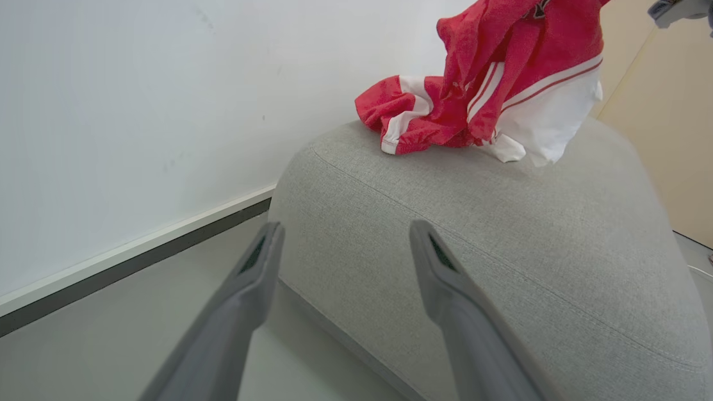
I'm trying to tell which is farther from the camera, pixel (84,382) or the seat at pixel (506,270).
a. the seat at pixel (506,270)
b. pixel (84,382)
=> b
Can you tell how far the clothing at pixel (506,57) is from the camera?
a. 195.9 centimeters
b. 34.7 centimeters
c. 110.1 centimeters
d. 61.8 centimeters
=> b
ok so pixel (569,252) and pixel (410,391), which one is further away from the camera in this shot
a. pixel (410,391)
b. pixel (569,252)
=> a
